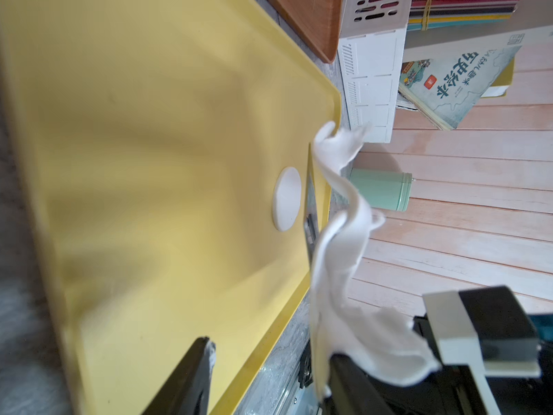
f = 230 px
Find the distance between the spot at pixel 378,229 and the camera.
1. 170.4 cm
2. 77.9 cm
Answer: 2. 77.9 cm
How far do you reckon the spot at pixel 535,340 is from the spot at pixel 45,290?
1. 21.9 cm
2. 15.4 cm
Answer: 1. 21.9 cm
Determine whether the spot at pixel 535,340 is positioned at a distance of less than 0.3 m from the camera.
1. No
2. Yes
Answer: 2. Yes
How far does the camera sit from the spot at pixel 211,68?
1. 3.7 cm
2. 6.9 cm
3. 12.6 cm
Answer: 3. 12.6 cm
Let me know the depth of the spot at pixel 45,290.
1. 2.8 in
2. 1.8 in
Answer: 1. 2.8 in
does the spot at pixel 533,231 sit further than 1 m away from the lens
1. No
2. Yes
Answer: 1. No
